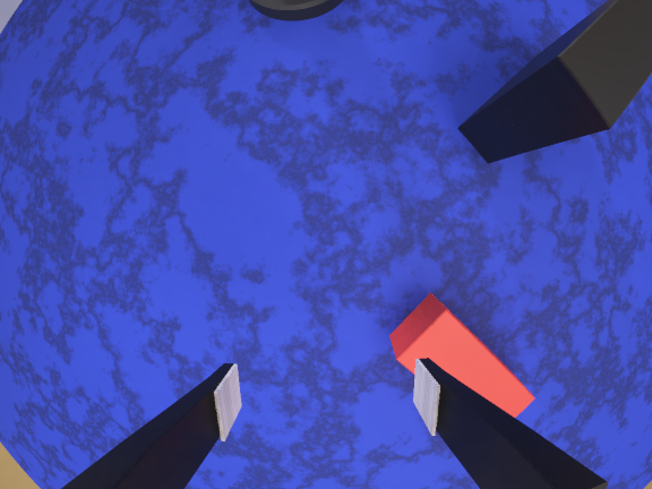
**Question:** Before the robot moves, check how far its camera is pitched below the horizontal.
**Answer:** 83 deg

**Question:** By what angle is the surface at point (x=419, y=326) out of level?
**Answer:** 90 deg

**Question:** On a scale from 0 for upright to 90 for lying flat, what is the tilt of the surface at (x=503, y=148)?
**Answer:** 0 deg

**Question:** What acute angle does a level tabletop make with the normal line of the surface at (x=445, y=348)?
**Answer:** 90 deg

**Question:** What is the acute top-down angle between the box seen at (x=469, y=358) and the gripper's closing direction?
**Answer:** 43 deg

